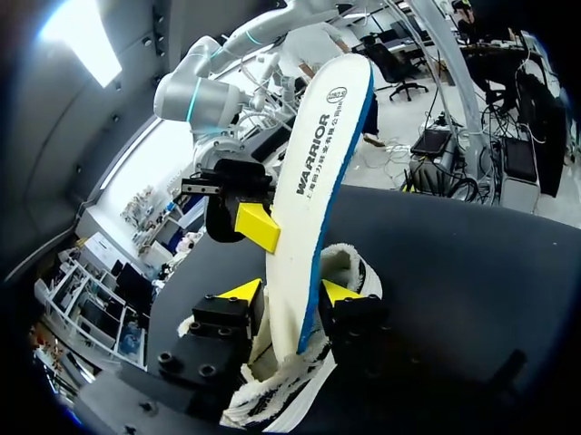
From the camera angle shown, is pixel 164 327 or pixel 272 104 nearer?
pixel 164 327

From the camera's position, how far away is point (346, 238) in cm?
23.9

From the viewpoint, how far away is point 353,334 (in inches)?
2.60

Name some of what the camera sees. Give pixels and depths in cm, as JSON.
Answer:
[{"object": "white insole", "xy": [313, 181], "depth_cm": 10.5}]

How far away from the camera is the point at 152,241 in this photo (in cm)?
328.1

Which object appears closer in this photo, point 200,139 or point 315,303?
point 315,303

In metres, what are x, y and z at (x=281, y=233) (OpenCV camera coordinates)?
(-0.007, 0.013, 0.130)

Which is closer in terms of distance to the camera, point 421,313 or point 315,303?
point 315,303

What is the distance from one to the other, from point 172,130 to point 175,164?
2.656 ft

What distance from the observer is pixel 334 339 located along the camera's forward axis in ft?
0.214

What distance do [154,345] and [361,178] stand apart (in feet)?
5.737

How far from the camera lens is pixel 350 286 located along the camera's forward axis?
0.455 feet

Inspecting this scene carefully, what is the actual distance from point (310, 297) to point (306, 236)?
33 mm

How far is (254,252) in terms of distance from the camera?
1.162 ft

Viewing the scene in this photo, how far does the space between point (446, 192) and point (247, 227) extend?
1090mm

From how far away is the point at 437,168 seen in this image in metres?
0.740

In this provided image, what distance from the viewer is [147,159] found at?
10.887 feet

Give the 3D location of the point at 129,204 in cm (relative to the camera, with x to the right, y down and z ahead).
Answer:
(-377.6, -21.3, 326.2)
